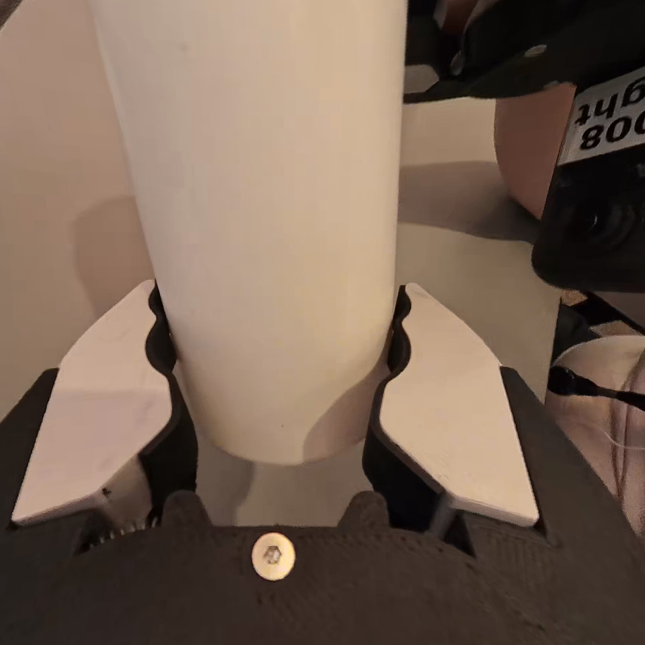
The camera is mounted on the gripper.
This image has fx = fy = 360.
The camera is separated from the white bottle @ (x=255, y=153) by 7.2 cm.
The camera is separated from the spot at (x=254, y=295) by 8.7 cm.
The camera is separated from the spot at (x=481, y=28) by 12.5 cm.
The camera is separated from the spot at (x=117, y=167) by 28.0 cm.
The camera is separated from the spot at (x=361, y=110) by 7.6 cm.
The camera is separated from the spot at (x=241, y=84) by 6.6 cm.
